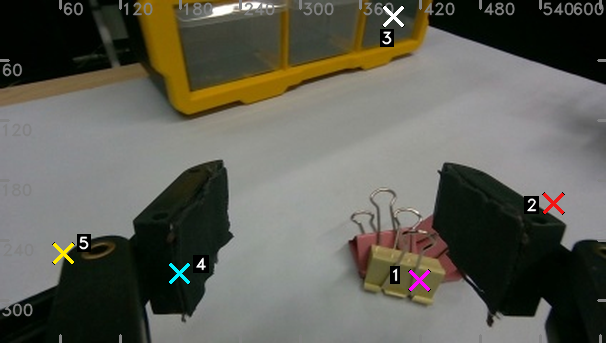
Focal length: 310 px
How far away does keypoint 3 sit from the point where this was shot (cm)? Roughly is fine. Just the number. 43
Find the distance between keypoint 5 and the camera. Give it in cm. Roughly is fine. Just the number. 20
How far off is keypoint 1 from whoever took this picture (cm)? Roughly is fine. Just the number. 18
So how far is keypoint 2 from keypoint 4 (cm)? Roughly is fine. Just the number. 31
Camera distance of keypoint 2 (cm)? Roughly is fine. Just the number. 27
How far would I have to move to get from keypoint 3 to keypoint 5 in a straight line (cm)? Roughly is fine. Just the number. 46
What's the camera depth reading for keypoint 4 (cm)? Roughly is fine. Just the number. 7
